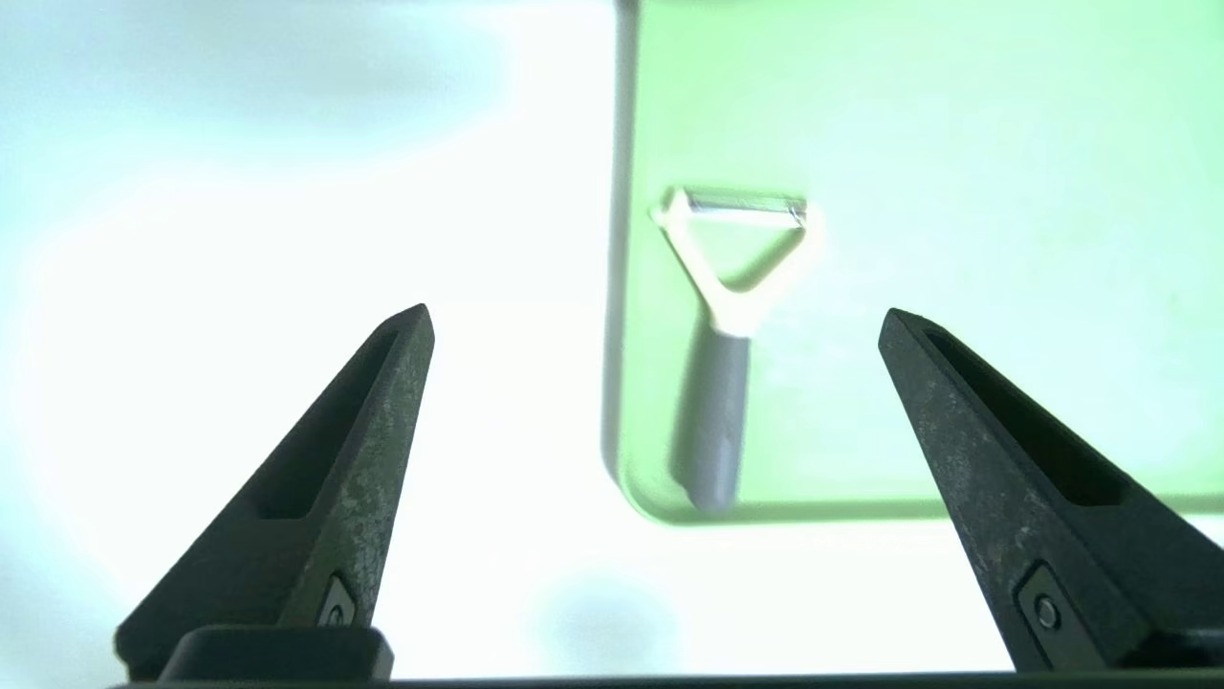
Q: If you index the photo as a matrix with rows counted from the top, does the peeler sit in a later row than the grey handle?
A: No.
Q: Is there more horizontal room between the green tray at column 992, row 130 and the right edge of the photo than between it and the left edge?
A: No.
Q: If this photo were rotated 180 degrees, which would then sit nearer the bottom edge, the grey handle or the peeler?
A: The peeler.
